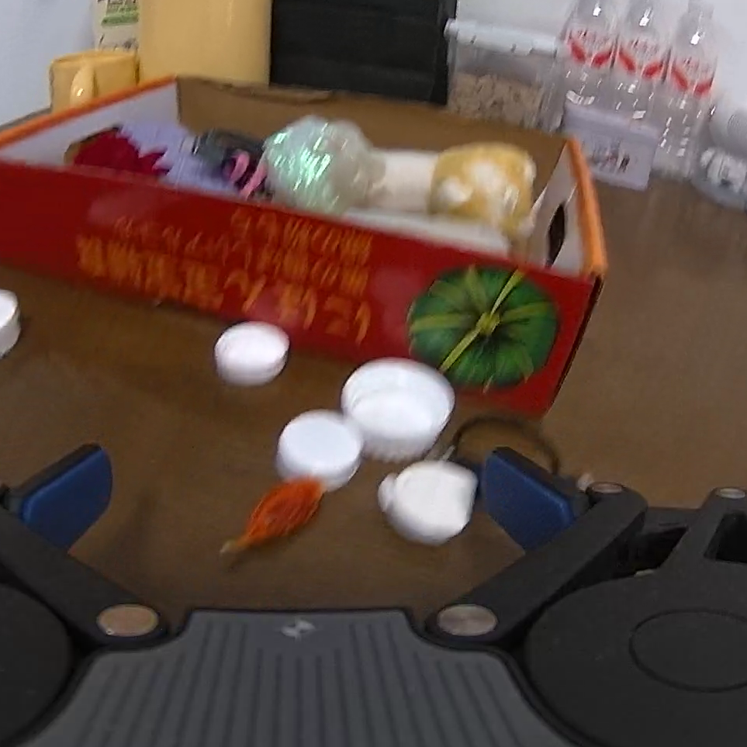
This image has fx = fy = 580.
**How far from the camera would you say the white cap at 318,442 is (cm)? Answer in JSON.**
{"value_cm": 20.4}

**I'd like to know the width of the white cap at 318,442. (in cm) Answer in JSON.**
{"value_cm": 3.0}

**Checking: how far is the orange-rimmed box from my camera right now (cm)? Answer in JSON.**
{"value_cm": 23.1}

